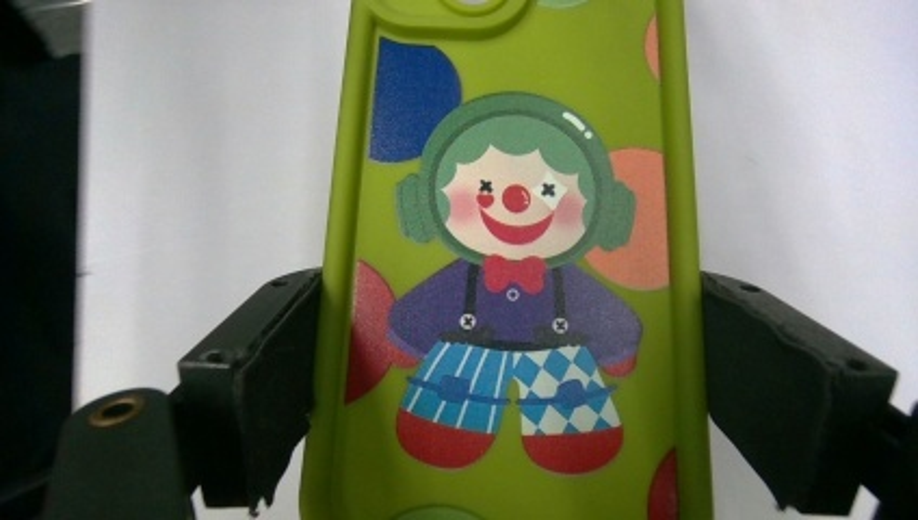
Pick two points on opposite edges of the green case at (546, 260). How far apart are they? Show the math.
Real size ≈ 6.5 cm
Opposite edges: (325, 260), (696, 260)
Apparent size = 696 − 325 = 371 px
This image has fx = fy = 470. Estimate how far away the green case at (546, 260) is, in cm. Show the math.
Distance from the camera = focal length × real size ÷ apparent size = 470 × 6.5 ÷ 371 = 8.2 cm
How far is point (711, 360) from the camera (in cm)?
7.8
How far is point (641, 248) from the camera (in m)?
0.084
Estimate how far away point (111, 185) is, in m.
0.179
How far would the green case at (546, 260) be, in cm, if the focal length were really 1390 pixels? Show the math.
Distance from the camera = focal length × real size ÷ apparent size = 1390 × 6.5 ÷ 371 = 24.4 cm
